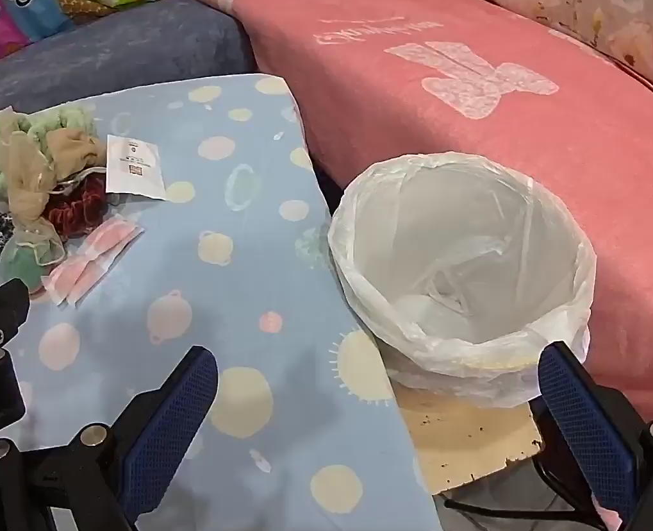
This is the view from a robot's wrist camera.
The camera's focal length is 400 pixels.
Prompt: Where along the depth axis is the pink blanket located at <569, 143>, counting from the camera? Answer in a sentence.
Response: The depth is 45.0 cm.

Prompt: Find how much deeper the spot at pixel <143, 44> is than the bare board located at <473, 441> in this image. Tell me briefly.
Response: Roughly 21.3 cm.

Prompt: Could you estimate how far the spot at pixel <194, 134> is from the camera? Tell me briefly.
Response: About 46.6 cm from the camera.

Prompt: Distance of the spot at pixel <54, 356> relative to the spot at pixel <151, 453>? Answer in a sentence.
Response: My estimate is 28.8 cm.

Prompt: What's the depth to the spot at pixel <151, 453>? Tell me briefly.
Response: Looks like 7.5 cm.

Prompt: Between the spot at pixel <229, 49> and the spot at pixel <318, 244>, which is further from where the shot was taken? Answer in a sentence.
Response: That's the spot at pixel <229, 49>.

